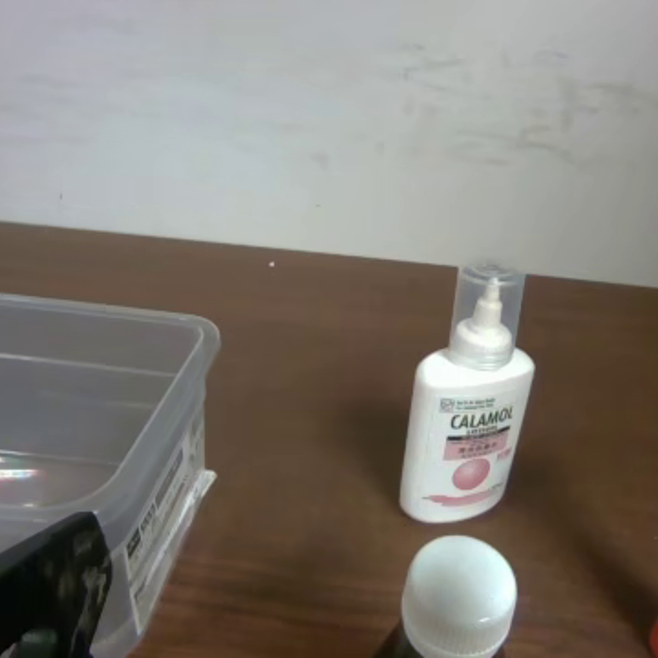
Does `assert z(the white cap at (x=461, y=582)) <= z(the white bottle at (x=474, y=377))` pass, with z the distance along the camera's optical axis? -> Yes
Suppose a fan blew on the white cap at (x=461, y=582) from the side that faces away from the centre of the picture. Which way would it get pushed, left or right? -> Left
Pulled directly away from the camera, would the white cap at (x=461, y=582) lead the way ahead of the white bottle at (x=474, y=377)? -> No
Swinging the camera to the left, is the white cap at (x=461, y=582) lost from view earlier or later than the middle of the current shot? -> Earlier
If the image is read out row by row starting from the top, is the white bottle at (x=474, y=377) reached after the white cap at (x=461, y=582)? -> No
